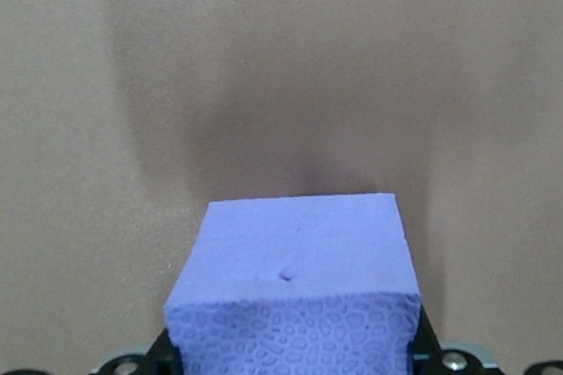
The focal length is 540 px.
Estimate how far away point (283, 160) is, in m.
0.17
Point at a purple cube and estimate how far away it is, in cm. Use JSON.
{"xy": [294, 301], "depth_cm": 11.6}
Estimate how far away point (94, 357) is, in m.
0.18
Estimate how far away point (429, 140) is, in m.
0.17
